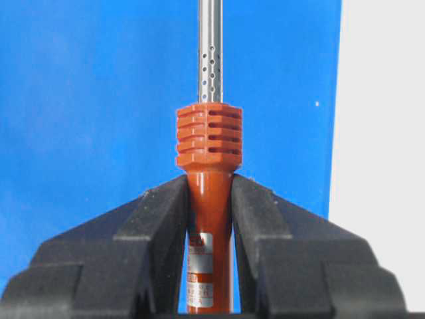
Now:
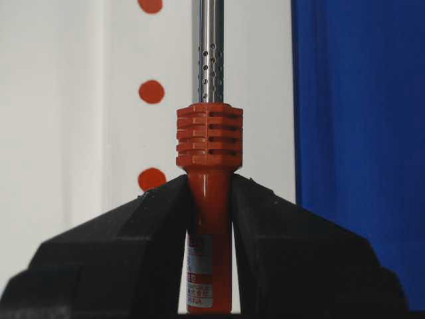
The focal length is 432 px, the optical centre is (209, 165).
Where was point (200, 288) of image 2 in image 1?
moved
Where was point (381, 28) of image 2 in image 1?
out of view
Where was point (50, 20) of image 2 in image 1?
[422, 39]
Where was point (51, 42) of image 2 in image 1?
[420, 61]
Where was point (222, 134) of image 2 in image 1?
moved
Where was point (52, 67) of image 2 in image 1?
[418, 85]
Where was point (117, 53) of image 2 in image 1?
out of view
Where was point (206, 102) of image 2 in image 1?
moved
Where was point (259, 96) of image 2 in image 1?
out of view
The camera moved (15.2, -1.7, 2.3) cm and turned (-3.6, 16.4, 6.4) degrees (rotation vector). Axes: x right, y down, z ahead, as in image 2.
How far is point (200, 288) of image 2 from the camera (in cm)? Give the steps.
In image 1: it moved, so can't triangulate
Estimated depth ≈ 15.0 cm
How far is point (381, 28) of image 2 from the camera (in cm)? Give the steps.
In image 1: out of view, so can't triangulate
Estimated depth ≈ 33.0 cm
